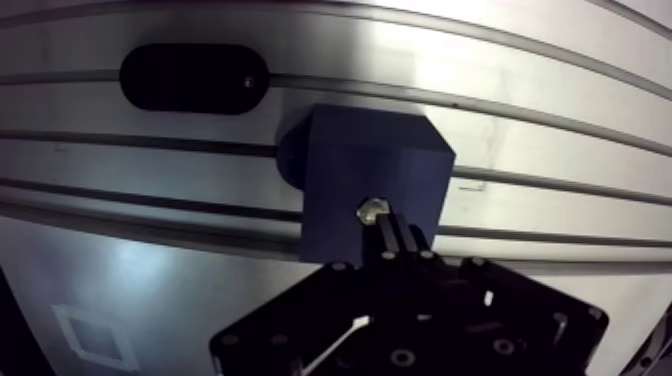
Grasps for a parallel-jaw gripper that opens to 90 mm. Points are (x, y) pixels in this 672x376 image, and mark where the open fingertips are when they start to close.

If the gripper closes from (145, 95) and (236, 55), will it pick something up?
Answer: No

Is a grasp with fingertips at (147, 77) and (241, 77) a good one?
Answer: No

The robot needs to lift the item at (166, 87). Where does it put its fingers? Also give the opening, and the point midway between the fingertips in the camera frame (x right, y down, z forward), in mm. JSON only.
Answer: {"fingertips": [[192, 125], [193, 26]], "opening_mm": 67, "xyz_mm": [-84, -75, 233]}

